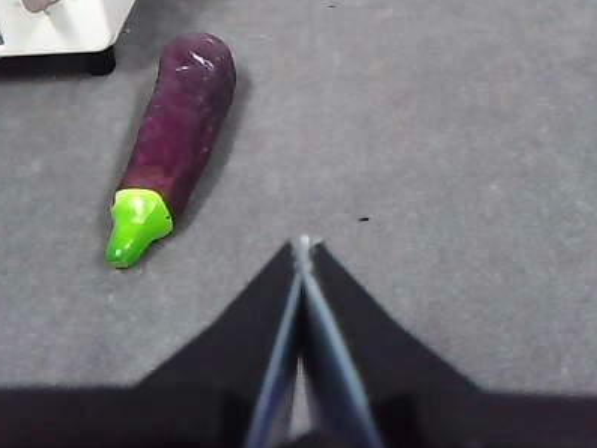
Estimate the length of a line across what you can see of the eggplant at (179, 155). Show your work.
True size ≈ 3.4 cm
Edges: (136, 141), (204, 164)
Size in pixels = √((204 − 136)² + (164 − 141)²) = 72 px
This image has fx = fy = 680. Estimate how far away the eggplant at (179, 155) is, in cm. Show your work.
Depth = focal length × true size ÷ size in pixels = 680 × 3.4 ÷ 72 = 32.1 cm
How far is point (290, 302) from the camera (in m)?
0.10
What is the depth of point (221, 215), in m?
0.32
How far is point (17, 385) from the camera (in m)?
0.25
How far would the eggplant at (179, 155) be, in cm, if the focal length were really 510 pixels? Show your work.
Depth = focal length × true size ÷ size in pixels = 510 × 3.4 ÷ 72 = 24.1 cm
